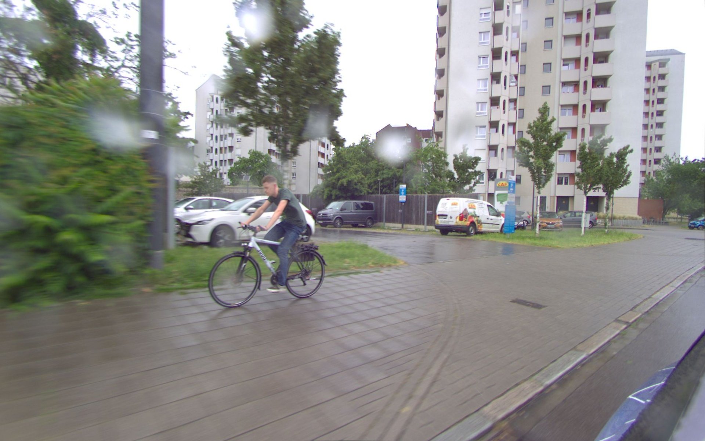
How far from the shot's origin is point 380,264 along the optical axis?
27.6 ft

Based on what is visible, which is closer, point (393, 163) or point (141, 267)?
point (141, 267)

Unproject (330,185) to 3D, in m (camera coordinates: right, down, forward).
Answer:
(-1.41, -2.47, 30.11)

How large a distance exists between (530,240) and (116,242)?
1453 centimetres

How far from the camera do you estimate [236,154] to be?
7742 centimetres

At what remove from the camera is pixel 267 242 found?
4.98 metres

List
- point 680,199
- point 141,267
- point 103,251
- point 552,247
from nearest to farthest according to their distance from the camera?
1. point 103,251
2. point 141,267
3. point 552,247
4. point 680,199

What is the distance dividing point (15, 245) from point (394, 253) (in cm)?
763

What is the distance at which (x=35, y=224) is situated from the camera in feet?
14.0

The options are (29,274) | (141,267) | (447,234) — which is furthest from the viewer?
(447,234)

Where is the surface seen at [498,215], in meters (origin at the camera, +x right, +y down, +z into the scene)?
(7.82, -0.06, 18.85)

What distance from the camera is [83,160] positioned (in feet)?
15.6

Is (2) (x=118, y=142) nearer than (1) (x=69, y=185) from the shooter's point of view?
No

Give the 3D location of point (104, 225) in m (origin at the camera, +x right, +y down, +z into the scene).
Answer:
(-3.33, 0.12, 4.99)

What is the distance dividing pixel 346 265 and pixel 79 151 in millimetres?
4957

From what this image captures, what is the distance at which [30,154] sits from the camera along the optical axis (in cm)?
443

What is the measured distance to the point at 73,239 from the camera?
4.33 meters

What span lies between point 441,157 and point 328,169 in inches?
716

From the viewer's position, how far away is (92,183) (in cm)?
471

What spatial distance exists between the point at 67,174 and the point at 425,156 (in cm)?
4211

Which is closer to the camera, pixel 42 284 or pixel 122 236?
pixel 42 284

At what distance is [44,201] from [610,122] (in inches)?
2056

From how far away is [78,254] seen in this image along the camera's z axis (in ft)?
15.1
